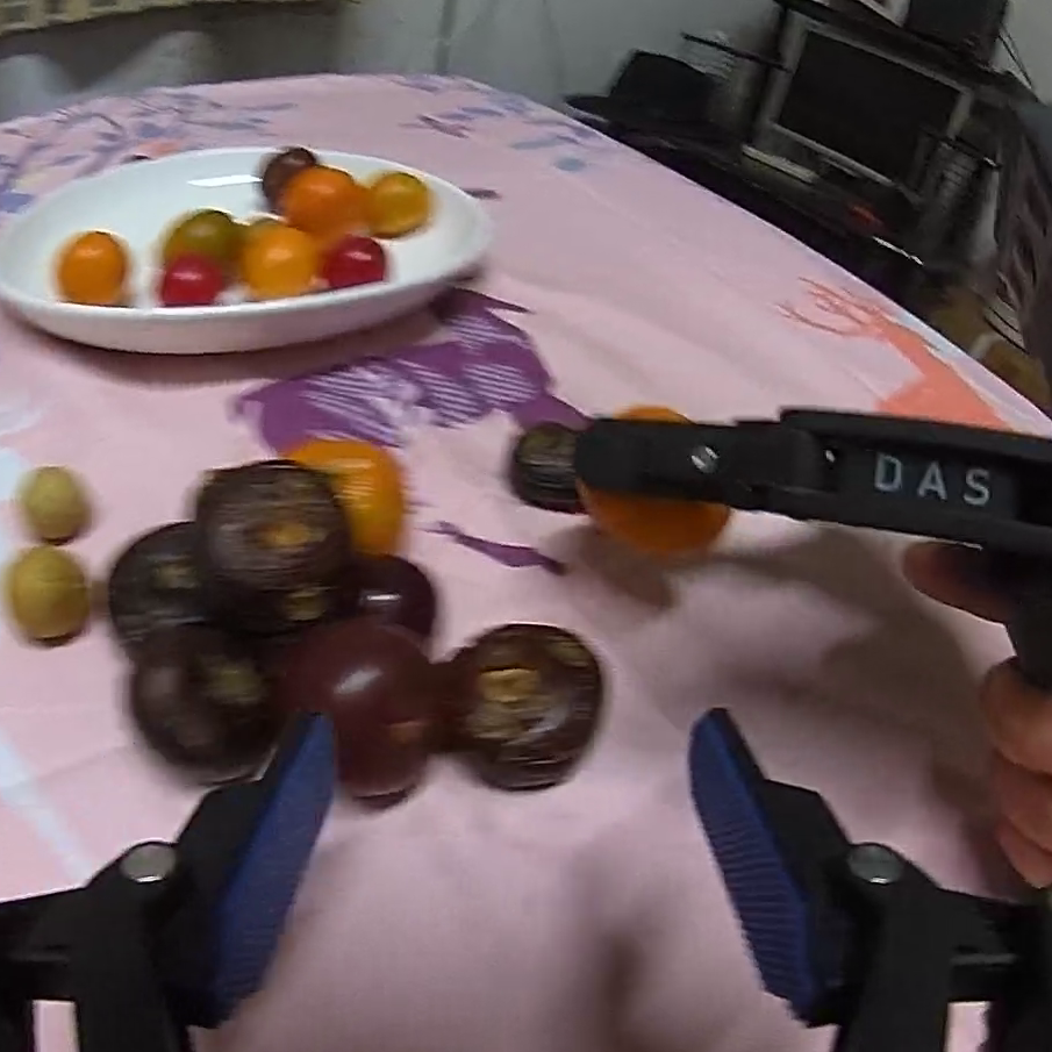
A card covers exactly one half of the image, right or left. Which half must it be if the part of the white oval plate at (135, 204) is hidden? -> Left.
Rotate the picture 270 degrees clockwise. Does the small dark fruit at (206, 717) end up below or above the orange at (367, 481)? -> Below.
